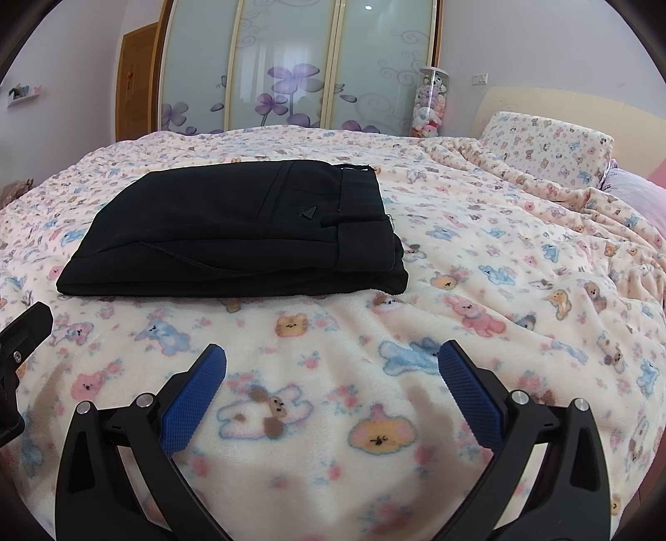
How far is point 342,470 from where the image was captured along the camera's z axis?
3.03 inches

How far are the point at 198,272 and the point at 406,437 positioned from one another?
0.497 feet

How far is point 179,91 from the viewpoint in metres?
1.562

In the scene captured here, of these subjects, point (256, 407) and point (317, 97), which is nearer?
point (256, 407)

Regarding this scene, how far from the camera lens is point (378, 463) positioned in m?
0.079

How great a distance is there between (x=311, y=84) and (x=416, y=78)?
35.89 inches

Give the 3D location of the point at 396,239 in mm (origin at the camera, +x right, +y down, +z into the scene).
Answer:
(49, -23, 191)

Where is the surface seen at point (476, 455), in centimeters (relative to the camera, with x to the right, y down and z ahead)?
(6.3, 8.2, 7.7)

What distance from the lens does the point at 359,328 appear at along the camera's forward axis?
0.515 feet

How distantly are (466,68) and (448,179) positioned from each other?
64.47 inches

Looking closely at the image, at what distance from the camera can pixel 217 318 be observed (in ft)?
0.524

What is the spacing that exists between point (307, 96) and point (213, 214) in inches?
81.86

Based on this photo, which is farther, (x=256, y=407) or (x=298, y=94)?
(x=298, y=94)

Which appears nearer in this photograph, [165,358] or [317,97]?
[165,358]

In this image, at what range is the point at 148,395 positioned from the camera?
6.1 cm

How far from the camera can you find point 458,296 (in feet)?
0.587

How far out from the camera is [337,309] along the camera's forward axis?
0.565ft

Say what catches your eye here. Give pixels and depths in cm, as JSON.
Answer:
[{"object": "pants", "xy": [233, 232], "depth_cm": 17.8}]
